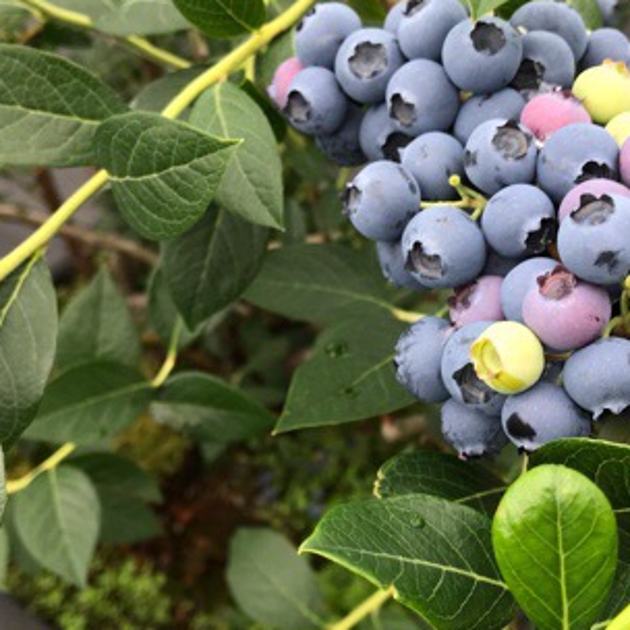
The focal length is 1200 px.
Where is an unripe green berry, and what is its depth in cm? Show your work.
Pixel: (508, 357)
Edges: (479, 336), (537, 378)
Size in the image = sqrt((537 - 479)**2 + (378 - 336)**2) = 72 px
Real size ~ 1.1 cm
Distance from the camera = focal length * real size / size in the image = 1200 * 1.1 / 72 = 18.3 cm
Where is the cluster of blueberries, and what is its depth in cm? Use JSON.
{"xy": [548, 237], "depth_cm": 21.1}
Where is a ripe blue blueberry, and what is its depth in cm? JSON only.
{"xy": [606, 239], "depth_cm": 19.2}
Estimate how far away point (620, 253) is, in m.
0.191
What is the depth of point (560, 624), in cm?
17.6
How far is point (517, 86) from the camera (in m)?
0.236
